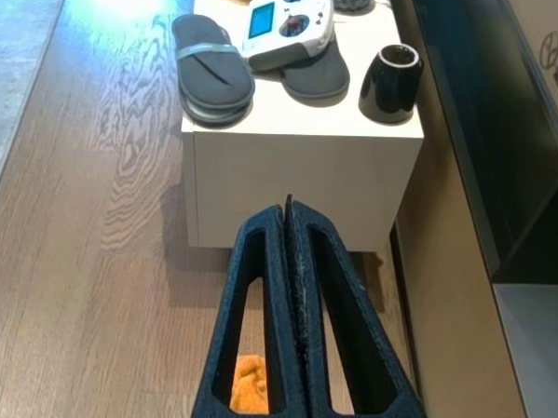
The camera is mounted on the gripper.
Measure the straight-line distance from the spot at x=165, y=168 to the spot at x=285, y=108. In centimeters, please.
Straight line: 53.9cm.
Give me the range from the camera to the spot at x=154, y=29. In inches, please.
Around 71.3in.
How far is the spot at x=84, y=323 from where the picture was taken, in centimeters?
113.9cm.
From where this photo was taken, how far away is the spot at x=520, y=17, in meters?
0.808m from the camera.
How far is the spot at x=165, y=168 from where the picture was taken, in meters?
Somewhere near 1.434m.
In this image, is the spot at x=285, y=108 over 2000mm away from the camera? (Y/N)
N
